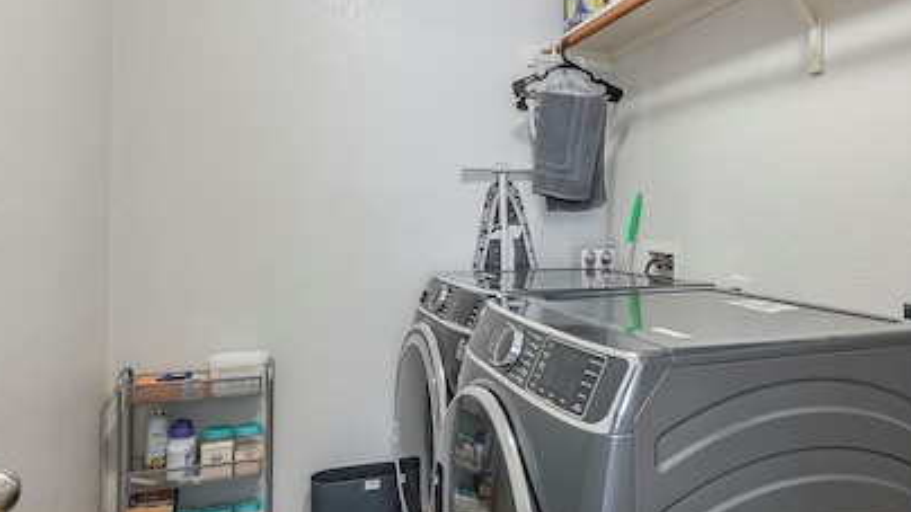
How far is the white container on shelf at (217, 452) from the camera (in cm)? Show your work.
Endpoints: (217, 425), (217, 478)
Physical size ≈ 18.2 cm
Size in the image = 478 − 425 = 53 px
Focal length ≈ 580 px
Distance from the camera = focal length × physical size ÷ size in the image = 580 × 18.2 ÷ 53 = 199.2 cm
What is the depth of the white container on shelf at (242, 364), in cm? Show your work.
Endpoints: (208, 364), (269, 360)
Physical size ≈ 21.5 cm
Size in the image = √((269 − 208)² + (364 − 360)²) = 61 px
Distance from the camera = focal length × physical size ÷ size in the image = 580 × 21.5 ÷ 61 = 204.4 cm
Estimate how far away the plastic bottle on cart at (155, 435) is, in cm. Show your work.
Endpoints: (159, 409), (153, 470)
Physical size ≈ 21.0 cm
Size in the image = √((159 − 153)² + (470 − 409)²) = 61 px
Distance from the camera = focal length × physical size ÷ size in the image = 580 × 21.0 ÷ 61 = 199.7 cm
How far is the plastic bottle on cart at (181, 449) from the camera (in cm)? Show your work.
Endpoints: (183, 418), (180, 480)
Physical size ≈ 21.3 cm
Size in the image = √((183 − 180)² + (480 − 418)²) = 62 px
Distance from the camera = focal length × physical size ÷ size in the image = 580 × 21.3 ÷ 62 = 199.3 cm
